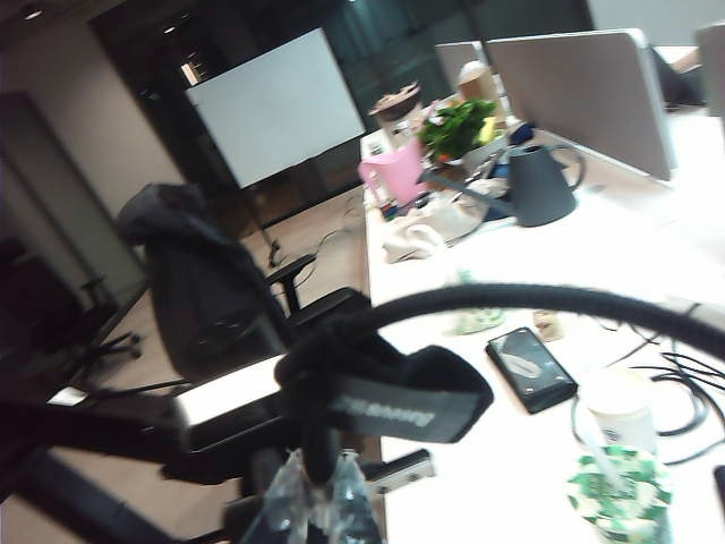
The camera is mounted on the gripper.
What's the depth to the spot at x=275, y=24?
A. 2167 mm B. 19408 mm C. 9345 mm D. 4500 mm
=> D
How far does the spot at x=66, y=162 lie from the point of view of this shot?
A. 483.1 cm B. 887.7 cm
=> A
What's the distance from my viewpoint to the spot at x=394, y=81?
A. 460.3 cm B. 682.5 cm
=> A
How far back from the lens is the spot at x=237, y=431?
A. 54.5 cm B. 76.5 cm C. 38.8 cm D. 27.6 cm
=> D
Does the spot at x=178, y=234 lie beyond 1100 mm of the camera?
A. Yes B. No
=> A
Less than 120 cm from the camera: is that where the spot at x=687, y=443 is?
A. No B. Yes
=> B
